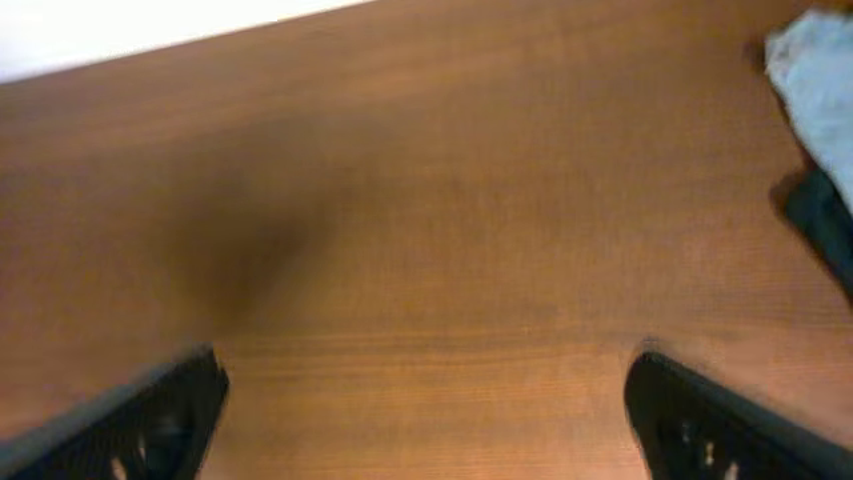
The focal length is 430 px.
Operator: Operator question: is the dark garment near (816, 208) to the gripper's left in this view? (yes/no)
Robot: no
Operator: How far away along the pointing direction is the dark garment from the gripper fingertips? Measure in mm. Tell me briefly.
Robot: 238 mm more.
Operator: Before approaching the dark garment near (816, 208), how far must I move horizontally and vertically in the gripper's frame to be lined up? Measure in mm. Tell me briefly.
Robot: You'd move 300 mm to the right and 44 mm down.
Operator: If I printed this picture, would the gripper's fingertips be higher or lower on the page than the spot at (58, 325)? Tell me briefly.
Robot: In the picture, the gripper's fingertips appear lower than the spot at (58, 325).
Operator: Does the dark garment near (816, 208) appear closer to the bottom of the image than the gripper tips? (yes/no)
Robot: No.
